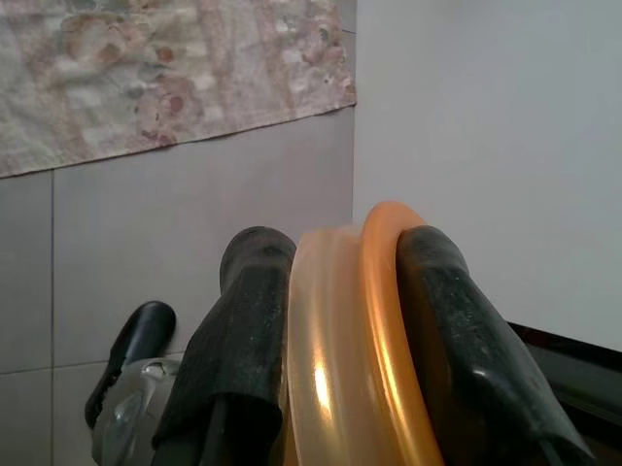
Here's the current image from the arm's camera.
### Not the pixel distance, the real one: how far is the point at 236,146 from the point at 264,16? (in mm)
231

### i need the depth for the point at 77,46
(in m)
0.557

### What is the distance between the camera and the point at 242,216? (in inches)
26.6

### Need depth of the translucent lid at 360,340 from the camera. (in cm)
6.5

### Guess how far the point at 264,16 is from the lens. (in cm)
66.7

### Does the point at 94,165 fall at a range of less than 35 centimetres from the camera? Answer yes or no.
no

